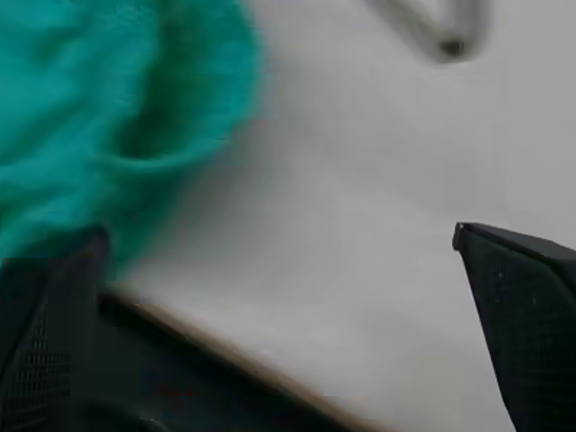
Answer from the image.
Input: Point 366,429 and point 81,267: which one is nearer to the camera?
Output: Point 81,267
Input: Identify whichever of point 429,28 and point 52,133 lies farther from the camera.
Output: Point 429,28
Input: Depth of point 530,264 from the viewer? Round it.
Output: About 8 cm
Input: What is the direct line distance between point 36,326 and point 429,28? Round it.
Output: About 18 cm
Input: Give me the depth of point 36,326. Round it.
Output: About 6 cm
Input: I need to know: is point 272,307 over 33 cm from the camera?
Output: No
